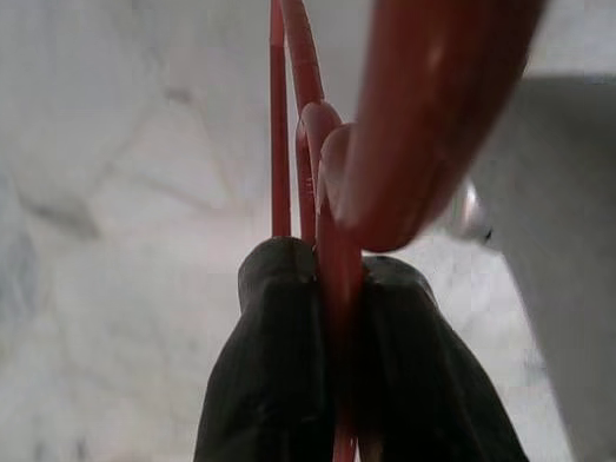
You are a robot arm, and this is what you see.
**Estimate the true distance between the spot at pixel (424, 132) and the spot at pixel (467, 138).**
0.7 centimetres

**Range to the spot at pixel (173, 401)?**
79.2 centimetres

**what depth is the spot at pixel (79, 434) at**
83.1 centimetres

**Am I right that the spot at pixel (216, 32) is closer to the camera than the spot at pixel (450, 78), or not?**
no

